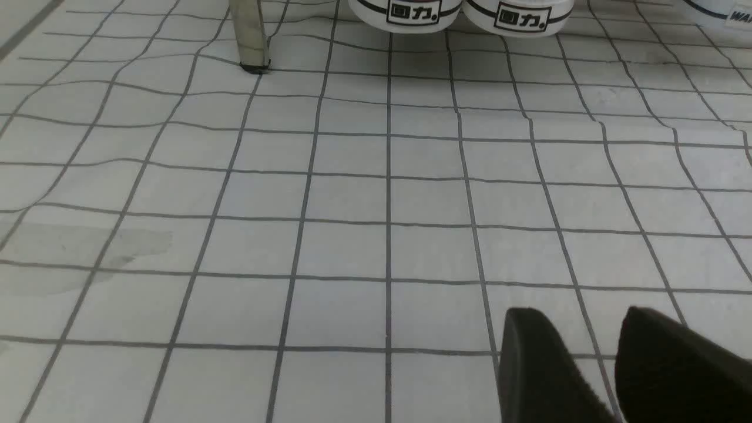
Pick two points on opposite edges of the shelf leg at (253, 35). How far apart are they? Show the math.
Real span ≈ 2.2 cm
Endpoints: (235, 39), (264, 33)
Span in the image = √((264 - 235)² + (39 - 33)²) = 30 px
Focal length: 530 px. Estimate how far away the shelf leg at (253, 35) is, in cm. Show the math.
Distance from the camera = focal length · real span / span in the image = 530 · 2.2 / 30 = 38.9 cm
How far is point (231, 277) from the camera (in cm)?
28.3
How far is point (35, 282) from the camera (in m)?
0.276
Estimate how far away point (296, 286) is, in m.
0.280
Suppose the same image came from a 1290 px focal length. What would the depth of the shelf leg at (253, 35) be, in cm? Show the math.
Distance from the camera = focal length · real span / span in the image = 1290 · 2.2 / 30 = 94.6 cm
